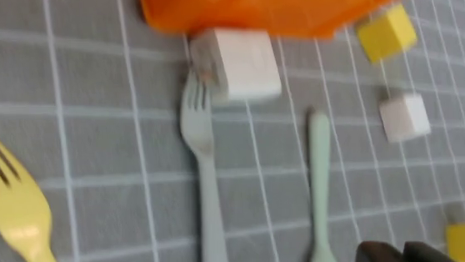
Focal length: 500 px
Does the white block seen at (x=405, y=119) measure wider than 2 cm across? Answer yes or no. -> yes
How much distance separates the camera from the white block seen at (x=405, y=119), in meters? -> roughly 0.488 m
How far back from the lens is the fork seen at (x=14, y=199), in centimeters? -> roughly 25.7 cm
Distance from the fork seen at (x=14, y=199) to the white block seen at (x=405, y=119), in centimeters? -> roughly 37.6 cm
